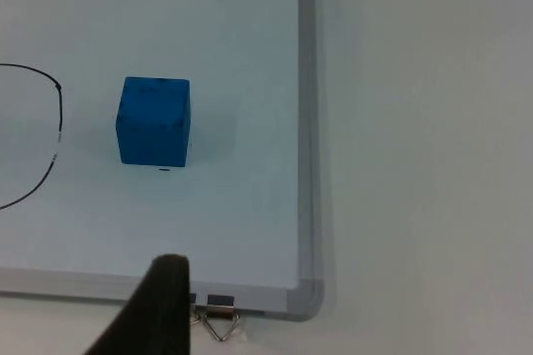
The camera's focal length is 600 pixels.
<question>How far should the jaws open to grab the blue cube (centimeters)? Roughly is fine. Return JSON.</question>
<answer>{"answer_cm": 5}</answer>
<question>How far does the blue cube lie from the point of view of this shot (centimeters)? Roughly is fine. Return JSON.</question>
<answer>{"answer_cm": 43}</answer>
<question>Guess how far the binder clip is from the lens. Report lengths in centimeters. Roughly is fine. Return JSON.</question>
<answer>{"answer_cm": 39}</answer>
